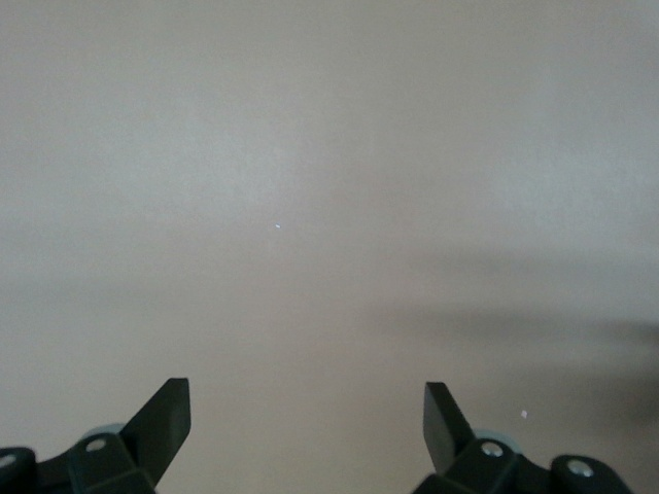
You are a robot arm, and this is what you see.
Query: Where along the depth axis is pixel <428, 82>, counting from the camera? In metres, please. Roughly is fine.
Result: Looks like 0.52 m.
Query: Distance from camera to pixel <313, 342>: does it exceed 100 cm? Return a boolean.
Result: false
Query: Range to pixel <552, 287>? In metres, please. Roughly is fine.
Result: Roughly 0.54 m from the viewpoint.
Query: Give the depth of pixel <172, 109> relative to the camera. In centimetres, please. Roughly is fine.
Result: That's 54 cm.
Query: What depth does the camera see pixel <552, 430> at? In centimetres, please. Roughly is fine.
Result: Looks like 56 cm.
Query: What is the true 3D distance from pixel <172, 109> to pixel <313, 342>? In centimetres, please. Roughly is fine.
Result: Best guess: 37 cm.
